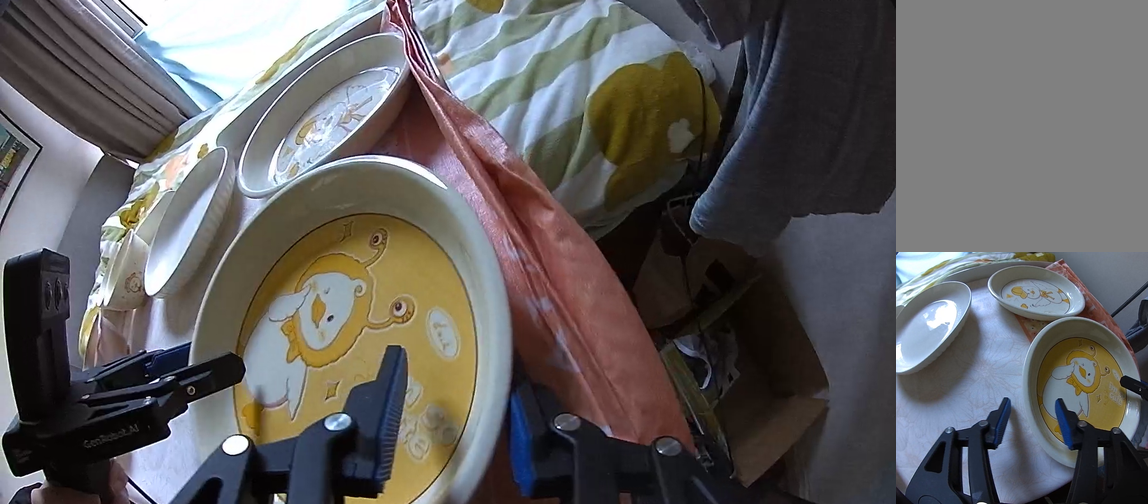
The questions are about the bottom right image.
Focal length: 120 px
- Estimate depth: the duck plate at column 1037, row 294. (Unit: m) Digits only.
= 0.185
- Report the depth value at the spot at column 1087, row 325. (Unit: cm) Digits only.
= 14.2
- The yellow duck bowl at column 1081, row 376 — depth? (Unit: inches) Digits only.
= 5.7
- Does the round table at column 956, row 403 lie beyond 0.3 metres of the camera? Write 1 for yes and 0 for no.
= 0
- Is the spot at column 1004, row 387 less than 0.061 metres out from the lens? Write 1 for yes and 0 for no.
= 0
